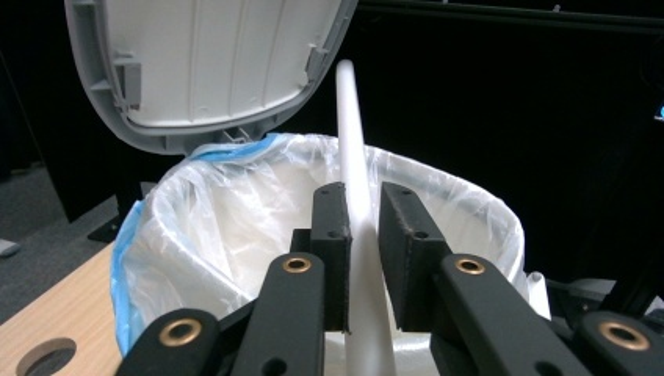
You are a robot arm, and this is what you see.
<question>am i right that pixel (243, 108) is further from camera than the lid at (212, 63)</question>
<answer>yep</answer>
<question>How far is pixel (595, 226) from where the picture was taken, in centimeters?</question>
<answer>112 cm</answer>
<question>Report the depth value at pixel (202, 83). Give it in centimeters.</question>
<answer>23 cm</answer>
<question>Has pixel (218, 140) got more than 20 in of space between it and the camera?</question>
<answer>nope</answer>
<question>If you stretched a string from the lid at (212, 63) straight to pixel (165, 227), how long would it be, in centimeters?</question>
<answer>11 cm</answer>
